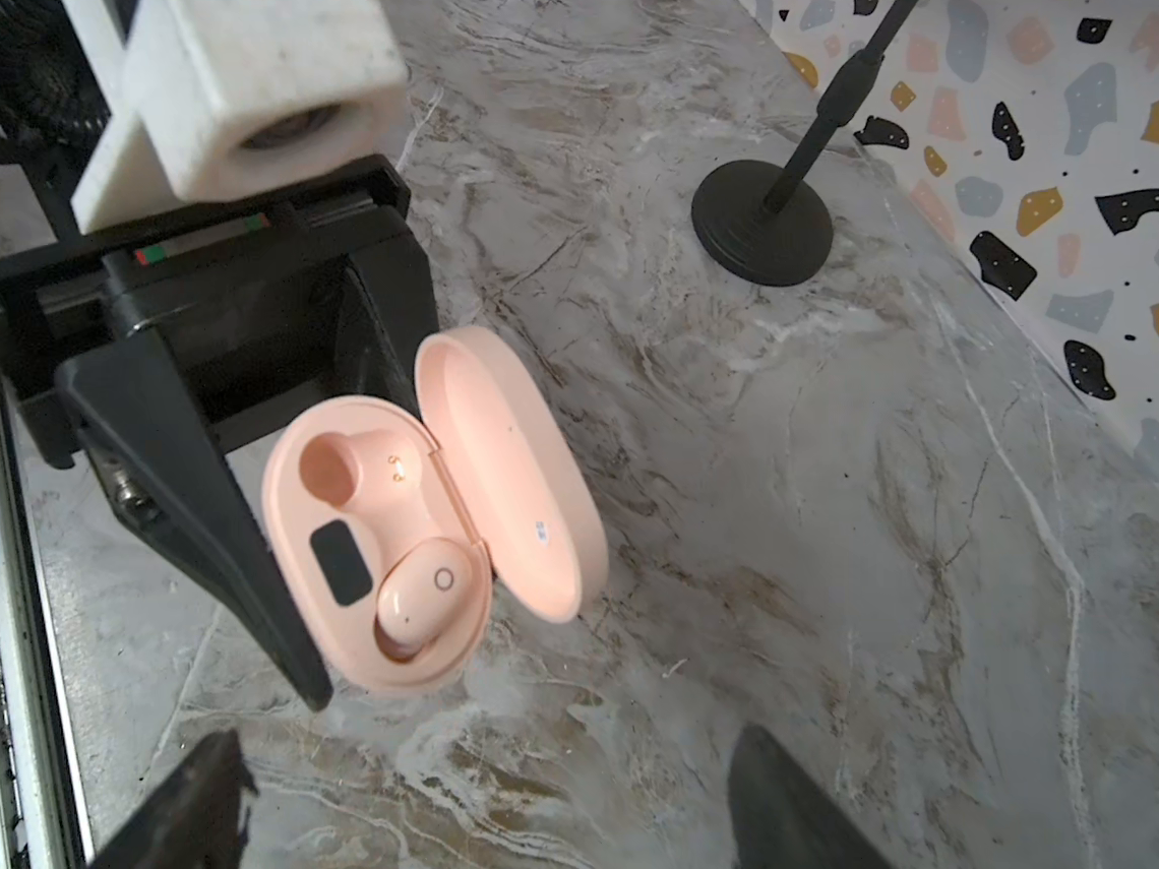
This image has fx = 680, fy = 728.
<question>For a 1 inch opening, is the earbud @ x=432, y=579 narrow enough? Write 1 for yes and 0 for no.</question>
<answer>1</answer>
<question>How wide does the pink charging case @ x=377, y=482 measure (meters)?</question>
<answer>0.06 meters</answer>
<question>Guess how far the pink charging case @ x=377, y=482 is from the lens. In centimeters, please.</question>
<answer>15 centimeters</answer>
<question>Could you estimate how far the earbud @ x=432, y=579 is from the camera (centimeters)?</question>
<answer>14 centimeters</answer>
